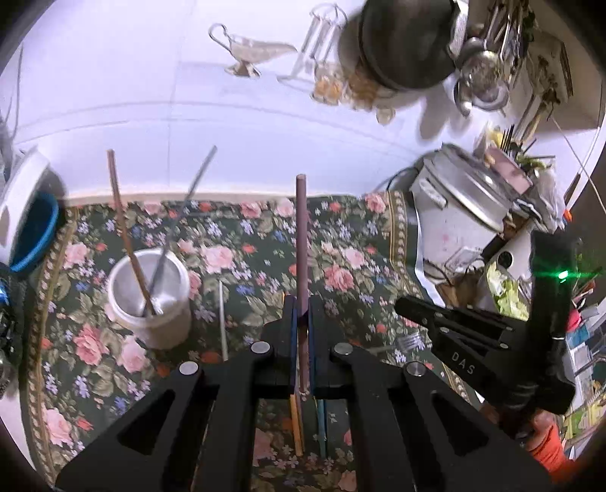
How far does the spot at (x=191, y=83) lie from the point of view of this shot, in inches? 9.8
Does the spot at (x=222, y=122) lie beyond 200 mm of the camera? Yes
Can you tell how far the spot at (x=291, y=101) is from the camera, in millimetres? 331
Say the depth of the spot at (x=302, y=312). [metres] 0.110
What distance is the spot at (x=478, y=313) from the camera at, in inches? 6.3
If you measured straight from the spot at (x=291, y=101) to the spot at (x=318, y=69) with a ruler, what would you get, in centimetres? 7.2
